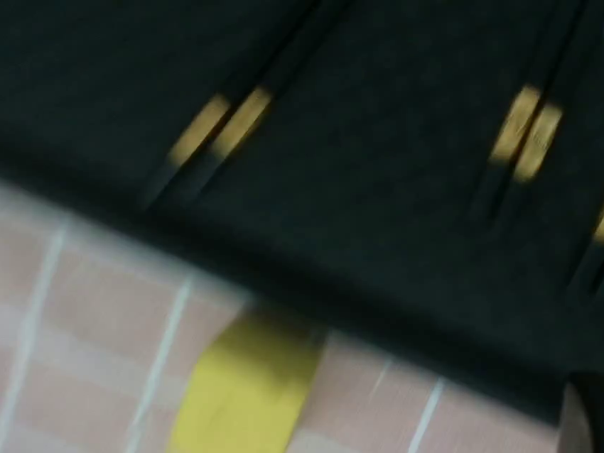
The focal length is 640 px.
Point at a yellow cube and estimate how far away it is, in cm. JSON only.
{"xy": [244, 398], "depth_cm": 19.6}
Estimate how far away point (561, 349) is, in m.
0.218
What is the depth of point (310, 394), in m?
0.229
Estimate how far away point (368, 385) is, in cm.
22.6
